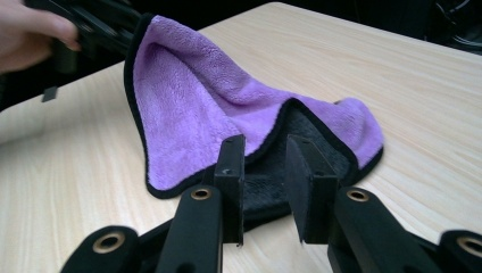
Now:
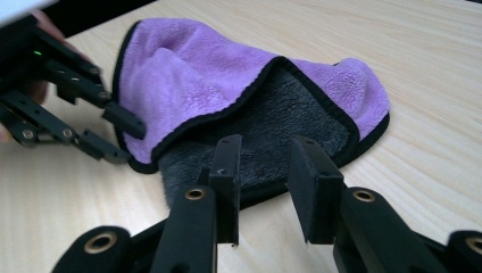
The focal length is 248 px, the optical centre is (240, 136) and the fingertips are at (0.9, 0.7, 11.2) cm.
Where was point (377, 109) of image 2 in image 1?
[373, 143]
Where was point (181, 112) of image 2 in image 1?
[211, 151]
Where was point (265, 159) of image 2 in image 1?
[279, 184]
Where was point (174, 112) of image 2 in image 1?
[203, 147]
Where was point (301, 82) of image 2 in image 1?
[309, 118]
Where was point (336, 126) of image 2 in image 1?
[339, 156]
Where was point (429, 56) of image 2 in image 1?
[418, 96]
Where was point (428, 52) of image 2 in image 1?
[417, 93]
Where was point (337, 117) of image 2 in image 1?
[339, 149]
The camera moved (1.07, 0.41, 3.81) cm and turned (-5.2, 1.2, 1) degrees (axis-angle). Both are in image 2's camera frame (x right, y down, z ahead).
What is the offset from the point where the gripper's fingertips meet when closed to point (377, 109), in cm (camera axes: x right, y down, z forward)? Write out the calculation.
Same point in image 1: (373, 143)
Lens distortion: small, but the point shifts too little to triangulate reliably
Depth by eye ≈ 20.0 cm
Right of the camera ≈ 11.2 cm
Down from the camera ≈ -2.2 cm
From the fingertips = (right, down, depth) − fingertips = (11.2, -2.2, 20.0) − (0.9, 0.7, 11.2) = (10.3, -2.9, 8.8) cm
If I closed now, would that point be between the fingertips? no
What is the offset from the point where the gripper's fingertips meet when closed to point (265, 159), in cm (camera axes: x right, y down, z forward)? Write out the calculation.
Same point in image 1: (279, 184)
Lens distortion: small
Corrected for the turn = (279, 184) rotated by (5.2, -1.2, -1) degrees = (274, 160)
Shift in x = 274 − 265 = 9 px, too small to triangulate
Depth by eye ≈ 18.6 cm
Right of the camera = (x − centre x) × depth / focal length = (265 − 240) × 18.6 / 248 = 1.9 cm
Down from the camera = (y − centre y) × depth / focal length = (159 − 136) × 18.6 / 248 = 1.7 cm
From the fingertips = (right, down, depth) − fingertips = (1.9, 1.7, 18.6) − (0.9, 0.7, 11.2) = (1.0, 1.0, 7.4) cm
If I closed now, would that point be between the fingertips? no
